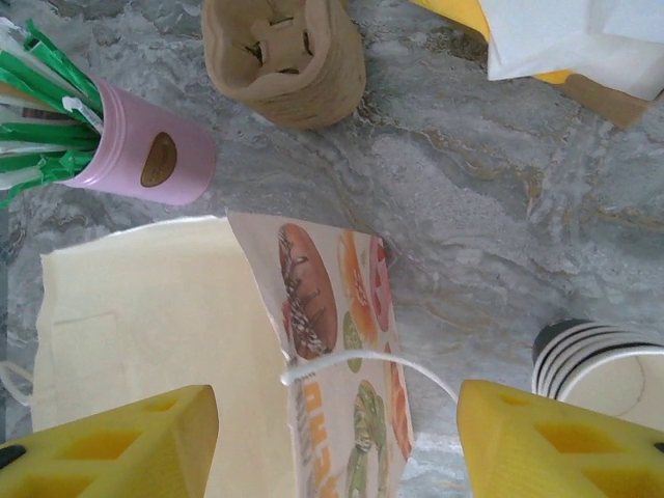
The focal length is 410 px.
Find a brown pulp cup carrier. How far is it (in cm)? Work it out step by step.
Position in the image: (286, 57)
Endpoints: (206, 64), (363, 64)
Span in pixels = 363 - 206 = 157 px
Physical span ≈ 13.6 cm
Depth = focal length · physical span / span in pixels = 410 · 13.6 / 157 = 35.5 cm
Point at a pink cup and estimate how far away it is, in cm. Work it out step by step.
Position in the image: (153, 156)
Endpoints: (133, 196), (159, 108)
Span in pixels = √((159 - 133)² + (196 - 108)²) = 92 px
Physical span ≈ 9.4 cm
Depth = focal length · physical span / span in pixels = 410 · 9.4 / 92 = 41.9 cm
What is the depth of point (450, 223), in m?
0.39
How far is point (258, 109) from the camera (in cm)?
35.2
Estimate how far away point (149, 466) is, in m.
0.06
